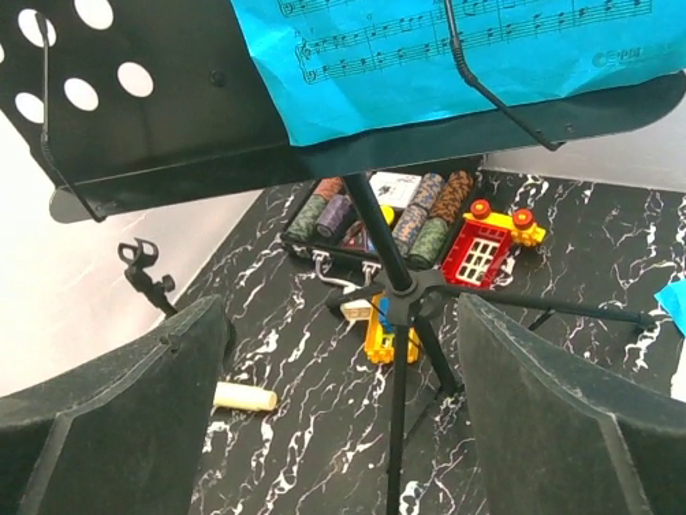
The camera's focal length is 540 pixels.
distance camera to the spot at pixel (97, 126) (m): 0.337
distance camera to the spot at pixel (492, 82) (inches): 10.4
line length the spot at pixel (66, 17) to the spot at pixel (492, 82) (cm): 23.7
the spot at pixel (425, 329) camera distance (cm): 54.8
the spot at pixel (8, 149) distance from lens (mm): 736
